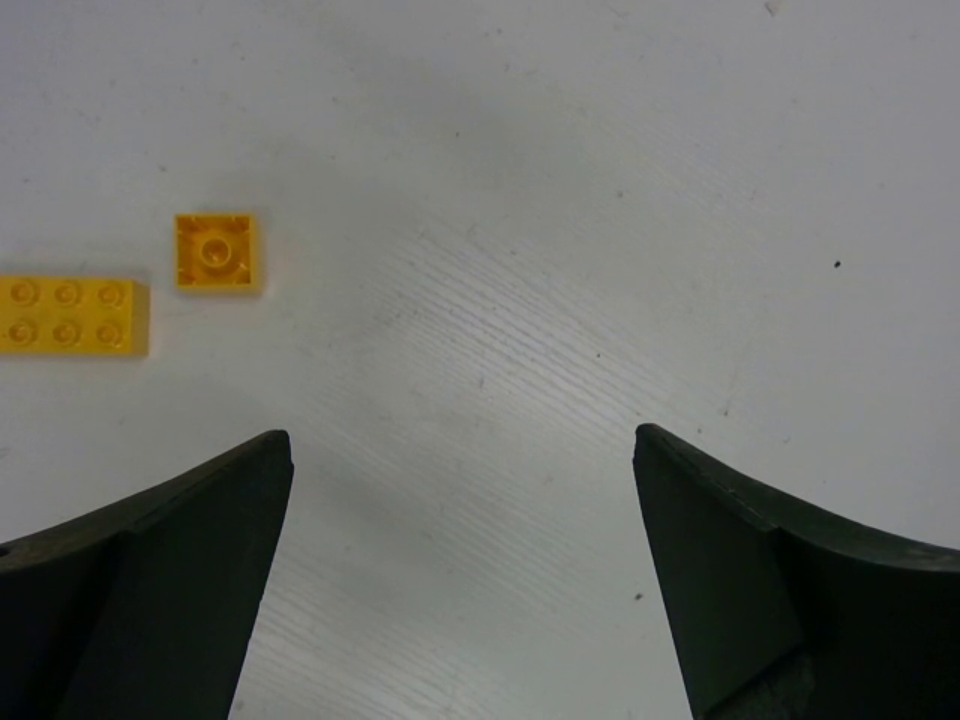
If a person has spotted the yellow brick at (x=62, y=315), is looking rightward in the picture the right advice for finding the small orange-red lego at (x=218, y=246)? yes
Which side of the yellow brick at (x=62, y=315) is its near side to the gripper, left or right, as the camera sees it? right
